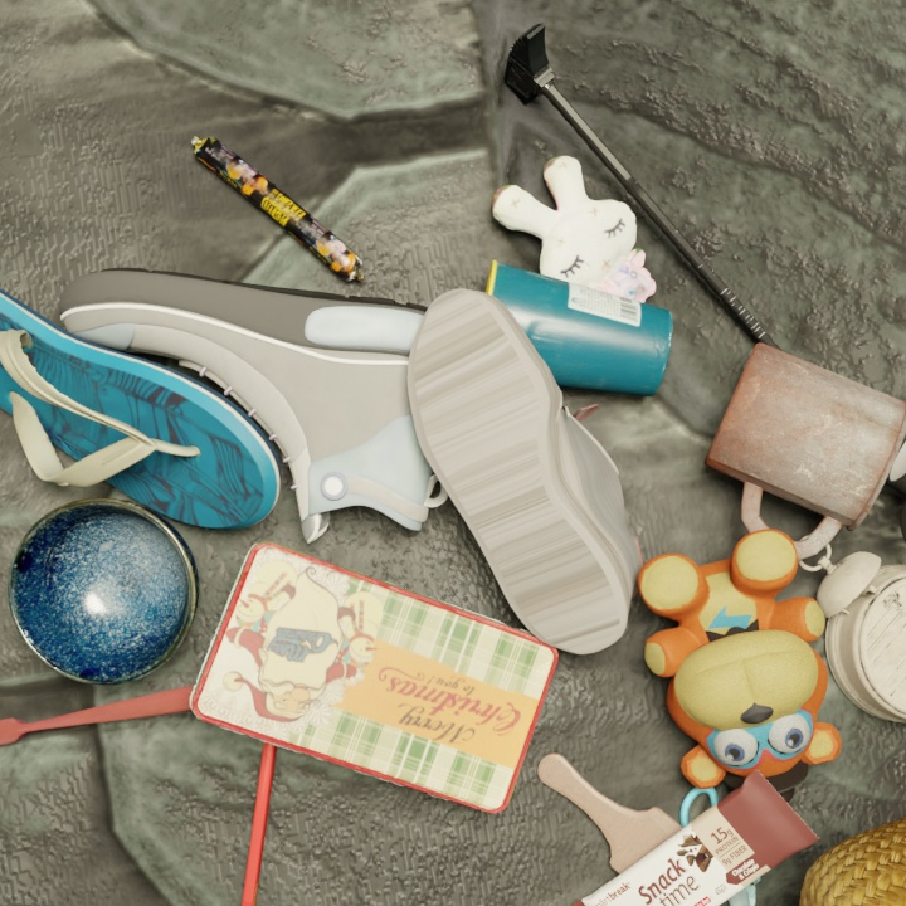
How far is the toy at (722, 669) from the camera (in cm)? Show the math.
Edges: (726, 560), (786, 799)
Physical size across the view ≈ 15.3 cm
Size in pixels = √((786 − 726)² + (799 − 560)²) = 246 px
Focal length ≈ 1150 px
Distance = focal length × physical size / size in pixels = 1150 × 15.3 / 246 = 71.5 cm
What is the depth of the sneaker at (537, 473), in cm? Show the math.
Edges: (429, 306), (619, 638)
Physical size across the view ≈ 24.0 cm
Size in pixels = √((619 − 429)² + (638 − 306)²) = 383 px
Distance = focal length × physical size / size in pixels = 1150 × 24.0 / 383 = 72.1 cm
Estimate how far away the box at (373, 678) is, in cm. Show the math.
Edges: (220, 627), (533, 734)
Physical size across the view ≈ 20.5 cm
Size in pixels = √((533 − 220)² + (734 − 627)²) = 331 px
Distance = focal length × physical size / size in pixels = 1150 × 20.5 / 331 = 71.2 cm
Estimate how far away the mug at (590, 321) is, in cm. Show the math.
Edges: (486, 292), (670, 342)
Physical size across the view ≈ 12.5 cm
Size in pixels = √((670 − 486)² + (342 − 292)²) = 191 px
Distance = focal length × physical size / size in pixels = 1150 × 12.5 / 191 = 75.3 cm
